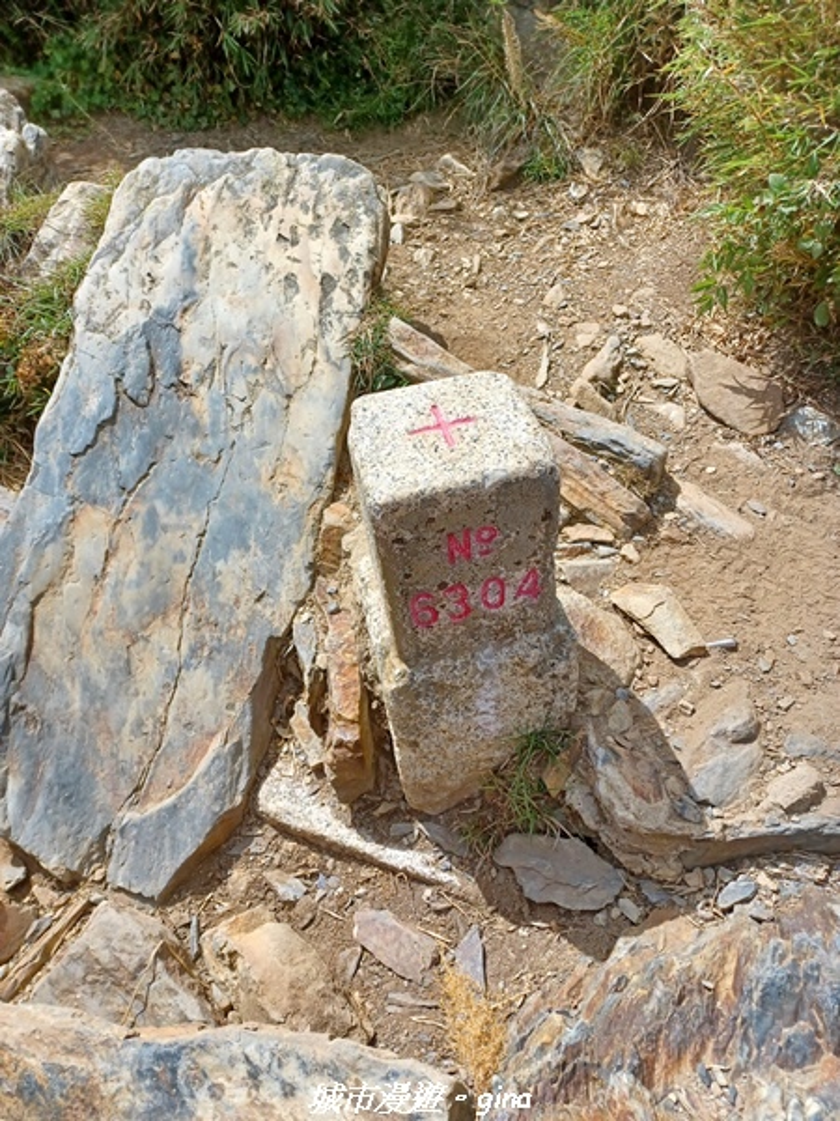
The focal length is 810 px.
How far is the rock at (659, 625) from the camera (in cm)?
99.5
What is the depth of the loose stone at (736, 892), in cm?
78.2
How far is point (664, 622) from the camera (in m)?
0.983
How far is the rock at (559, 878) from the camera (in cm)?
82.6
